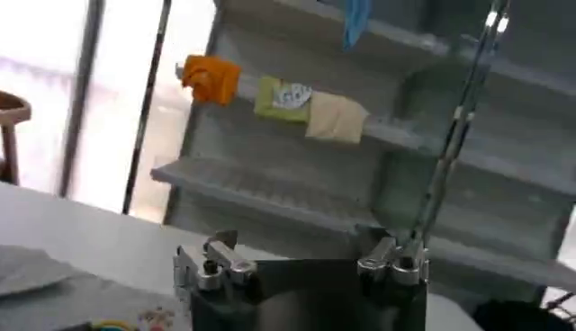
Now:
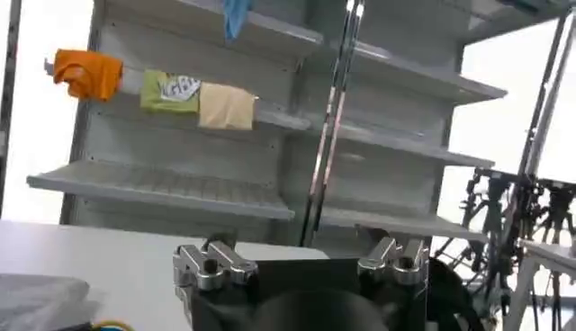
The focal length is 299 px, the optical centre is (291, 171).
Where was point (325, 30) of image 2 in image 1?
[451, 40]
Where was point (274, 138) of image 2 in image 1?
[372, 153]
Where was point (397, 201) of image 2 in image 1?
[506, 238]
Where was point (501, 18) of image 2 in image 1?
out of view
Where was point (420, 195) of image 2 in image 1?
[538, 235]
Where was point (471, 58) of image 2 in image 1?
out of view
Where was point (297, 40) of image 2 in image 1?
[417, 50]
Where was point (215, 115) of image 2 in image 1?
[324, 126]
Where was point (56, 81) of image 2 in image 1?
[183, 84]
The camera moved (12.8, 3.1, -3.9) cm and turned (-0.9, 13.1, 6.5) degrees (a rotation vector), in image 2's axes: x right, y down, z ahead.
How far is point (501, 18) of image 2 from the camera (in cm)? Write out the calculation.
Match in image 1: out of view, so can't triangulate
Depth by eye ≈ 141.2 cm
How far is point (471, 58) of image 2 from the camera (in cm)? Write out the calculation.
Match in image 1: out of view, so can't triangulate
Depth by eye ≈ 147.4 cm
